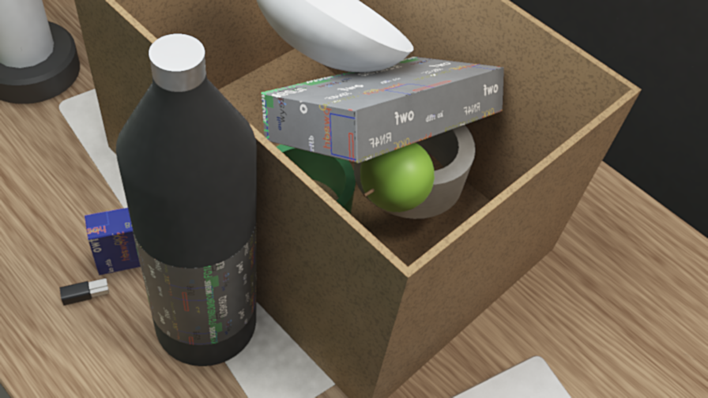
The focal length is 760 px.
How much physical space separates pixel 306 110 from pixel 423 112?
0.09m

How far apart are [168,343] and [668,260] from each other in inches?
19.28

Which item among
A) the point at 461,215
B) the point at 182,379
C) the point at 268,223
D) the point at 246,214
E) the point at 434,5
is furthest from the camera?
the point at 461,215

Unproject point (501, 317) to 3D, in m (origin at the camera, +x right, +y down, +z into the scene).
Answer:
(0.136, 0.110, 0.703)

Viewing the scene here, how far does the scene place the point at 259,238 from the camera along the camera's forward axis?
0.60m

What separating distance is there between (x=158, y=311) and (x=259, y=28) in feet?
1.18

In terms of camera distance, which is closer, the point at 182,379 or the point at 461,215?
the point at 182,379

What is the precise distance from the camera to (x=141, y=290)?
0.68 m

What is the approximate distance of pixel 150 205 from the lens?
1.546ft

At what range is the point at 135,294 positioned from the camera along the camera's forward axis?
68.0 centimetres

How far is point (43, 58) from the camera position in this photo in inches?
31.28

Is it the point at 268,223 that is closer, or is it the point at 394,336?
the point at 394,336

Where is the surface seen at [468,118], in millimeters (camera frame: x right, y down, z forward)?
(96, -68, 638)

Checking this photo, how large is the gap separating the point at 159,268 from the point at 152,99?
140 millimetres

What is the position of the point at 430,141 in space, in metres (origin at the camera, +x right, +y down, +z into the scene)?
(0.074, -0.056, 0.741)

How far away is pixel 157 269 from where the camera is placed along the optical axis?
533mm

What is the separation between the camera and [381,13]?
75.5cm

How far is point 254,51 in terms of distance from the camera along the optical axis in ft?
2.76

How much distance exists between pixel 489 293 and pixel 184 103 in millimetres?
346

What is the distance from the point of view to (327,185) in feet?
2.53

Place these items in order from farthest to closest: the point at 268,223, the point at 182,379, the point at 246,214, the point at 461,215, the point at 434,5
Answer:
the point at 461,215 → the point at 434,5 → the point at 182,379 → the point at 268,223 → the point at 246,214

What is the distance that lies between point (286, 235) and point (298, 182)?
0.07 m

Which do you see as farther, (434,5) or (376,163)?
(434,5)
